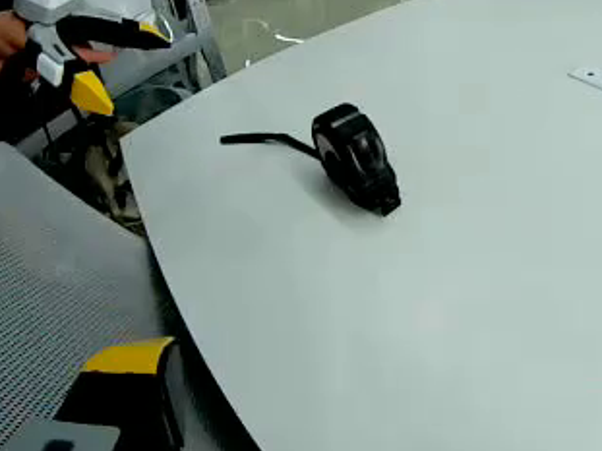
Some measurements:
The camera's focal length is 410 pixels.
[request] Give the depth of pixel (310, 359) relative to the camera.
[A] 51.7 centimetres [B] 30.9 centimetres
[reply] [B]
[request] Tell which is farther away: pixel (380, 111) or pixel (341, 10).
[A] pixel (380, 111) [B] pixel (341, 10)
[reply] [B]
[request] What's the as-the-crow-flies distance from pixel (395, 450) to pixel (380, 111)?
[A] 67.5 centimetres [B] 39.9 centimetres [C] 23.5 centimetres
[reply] [B]
